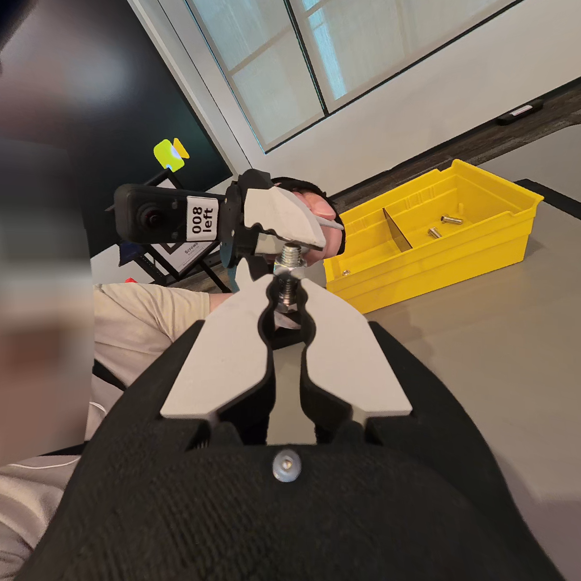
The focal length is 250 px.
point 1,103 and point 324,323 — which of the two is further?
point 1,103

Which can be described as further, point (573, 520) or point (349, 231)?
point (349, 231)

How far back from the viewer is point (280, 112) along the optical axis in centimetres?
243.0

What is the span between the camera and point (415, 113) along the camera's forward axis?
2310 millimetres

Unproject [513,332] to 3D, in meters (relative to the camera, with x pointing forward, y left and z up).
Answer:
(0.301, -0.270, -0.052)

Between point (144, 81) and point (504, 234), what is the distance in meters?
1.486

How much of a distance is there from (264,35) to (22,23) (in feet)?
5.738

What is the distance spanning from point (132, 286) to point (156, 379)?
0.433m

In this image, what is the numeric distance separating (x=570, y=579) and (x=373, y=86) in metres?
2.970

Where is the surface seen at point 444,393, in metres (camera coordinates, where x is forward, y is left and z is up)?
(0.069, -0.043, -0.029)

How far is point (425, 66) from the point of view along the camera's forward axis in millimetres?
2115

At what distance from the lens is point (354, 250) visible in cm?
56.6

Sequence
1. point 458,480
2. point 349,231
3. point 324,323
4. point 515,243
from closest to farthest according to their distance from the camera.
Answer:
point 458,480 < point 324,323 < point 515,243 < point 349,231

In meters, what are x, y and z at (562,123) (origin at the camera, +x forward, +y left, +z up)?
(1.816, -1.970, 1.208)

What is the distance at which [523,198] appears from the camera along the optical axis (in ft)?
1.051

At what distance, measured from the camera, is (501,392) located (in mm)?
266

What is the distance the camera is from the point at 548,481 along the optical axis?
0.208 m

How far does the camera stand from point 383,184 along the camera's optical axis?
2521 millimetres

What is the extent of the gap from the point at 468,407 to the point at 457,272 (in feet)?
0.635

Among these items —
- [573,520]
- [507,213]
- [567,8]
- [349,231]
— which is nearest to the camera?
[573,520]

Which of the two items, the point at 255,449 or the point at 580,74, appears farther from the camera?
the point at 580,74

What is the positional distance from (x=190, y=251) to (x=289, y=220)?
903 millimetres

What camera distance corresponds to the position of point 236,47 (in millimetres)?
2169
